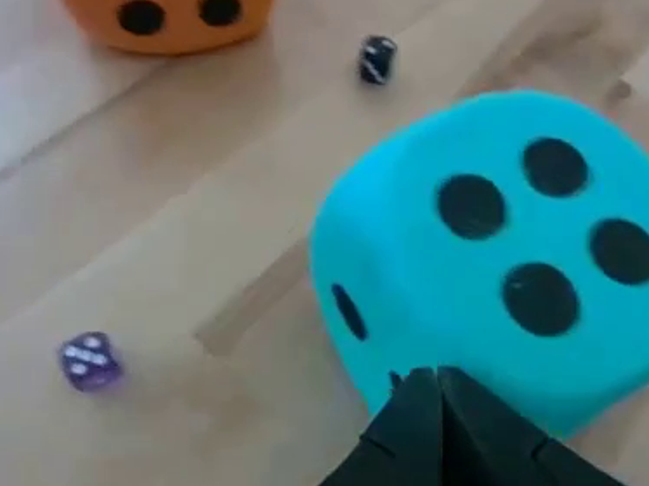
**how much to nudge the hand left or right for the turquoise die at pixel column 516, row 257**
0.017 m to the right.

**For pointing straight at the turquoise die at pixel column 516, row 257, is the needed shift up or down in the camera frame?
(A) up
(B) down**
A

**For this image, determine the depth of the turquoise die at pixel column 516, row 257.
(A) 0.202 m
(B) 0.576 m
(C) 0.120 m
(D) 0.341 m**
C

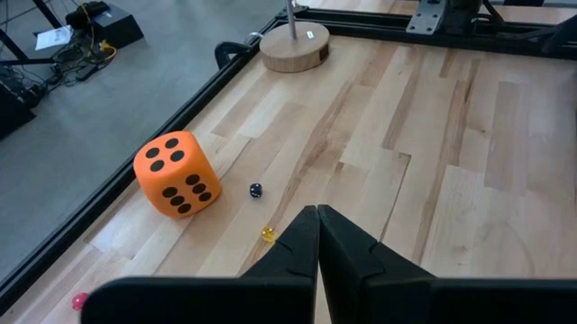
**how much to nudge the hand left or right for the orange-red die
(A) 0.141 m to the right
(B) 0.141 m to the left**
B

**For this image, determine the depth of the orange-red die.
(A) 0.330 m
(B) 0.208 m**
A

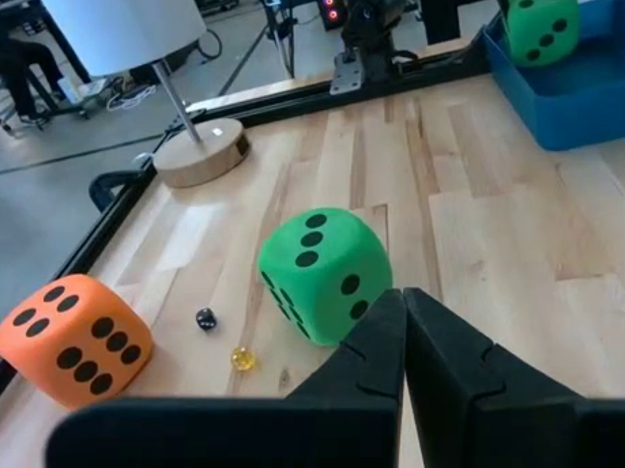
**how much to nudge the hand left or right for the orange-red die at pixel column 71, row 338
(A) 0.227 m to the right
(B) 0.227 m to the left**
B

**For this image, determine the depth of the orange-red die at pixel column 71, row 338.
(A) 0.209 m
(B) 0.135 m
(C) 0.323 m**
C

